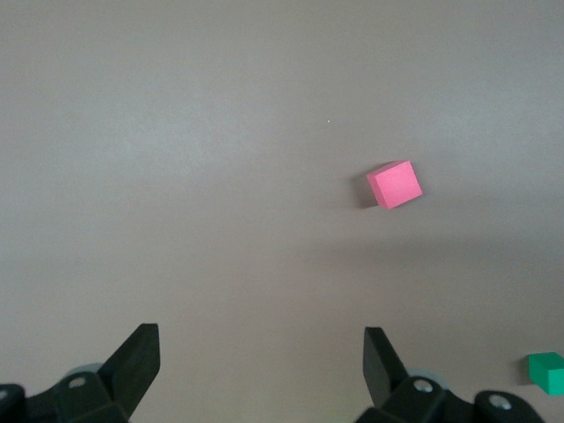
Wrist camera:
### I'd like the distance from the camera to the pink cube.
549 millimetres or so.

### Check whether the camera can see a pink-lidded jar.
no

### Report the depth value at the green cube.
Close to 602 millimetres.

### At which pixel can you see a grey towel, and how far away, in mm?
This image doesn't seem to have a grey towel in it.

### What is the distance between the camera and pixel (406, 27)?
About 573 millimetres.

